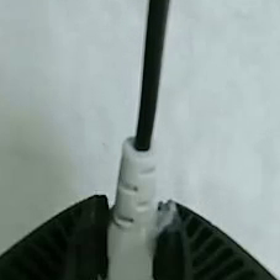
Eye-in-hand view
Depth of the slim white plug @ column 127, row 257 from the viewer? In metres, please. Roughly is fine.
0.13

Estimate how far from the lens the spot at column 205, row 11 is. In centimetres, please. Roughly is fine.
18

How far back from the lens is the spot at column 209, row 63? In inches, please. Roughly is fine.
7

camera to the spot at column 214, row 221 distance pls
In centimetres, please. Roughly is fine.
18

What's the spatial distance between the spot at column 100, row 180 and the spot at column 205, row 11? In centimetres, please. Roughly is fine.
7

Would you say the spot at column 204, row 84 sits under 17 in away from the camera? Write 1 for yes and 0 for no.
1

